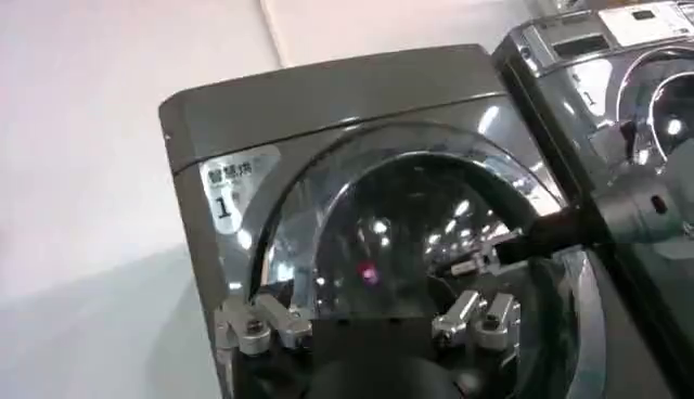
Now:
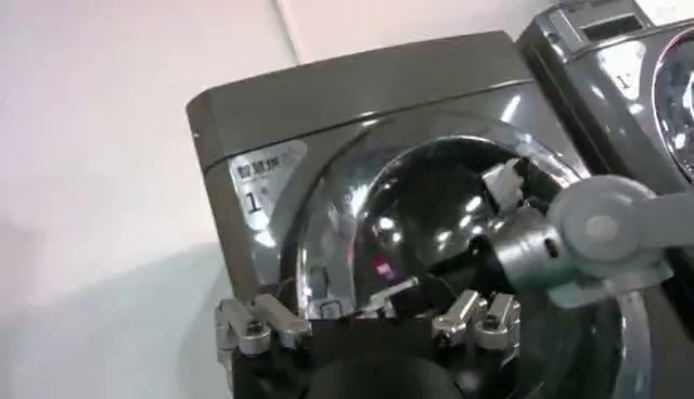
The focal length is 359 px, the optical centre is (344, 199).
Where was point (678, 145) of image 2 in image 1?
[641, 161]
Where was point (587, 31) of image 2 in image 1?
[557, 48]
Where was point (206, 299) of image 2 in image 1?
[179, 303]
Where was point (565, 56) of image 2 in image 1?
[537, 71]
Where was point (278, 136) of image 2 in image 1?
[251, 140]
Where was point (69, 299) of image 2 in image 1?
[32, 302]
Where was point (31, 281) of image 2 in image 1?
out of view
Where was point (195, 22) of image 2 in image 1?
[177, 20]
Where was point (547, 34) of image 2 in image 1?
[520, 48]
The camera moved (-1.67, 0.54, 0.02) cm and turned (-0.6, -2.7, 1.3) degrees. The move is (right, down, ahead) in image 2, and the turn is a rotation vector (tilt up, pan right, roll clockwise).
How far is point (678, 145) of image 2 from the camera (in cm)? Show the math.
In image 1: (641, 161)
Lens distortion: small
Corrected for the turn = (641, 161) rotated by (0.6, 2.7, -1.3) degrees = (670, 148)
Disparity in x = 670 - 678 = -8 px, too small to triangulate
Depth ~ 68.1 cm
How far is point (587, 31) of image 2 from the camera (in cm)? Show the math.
In image 1: (557, 48)
Lens distortion: small
Corrected for the turn = (557, 48) rotated by (0.6, 2.7, -1.3) degrees = (578, 34)
Disparity in x = 578 - 587 = -9 px, too small to triangulate
Depth ~ 74.8 cm
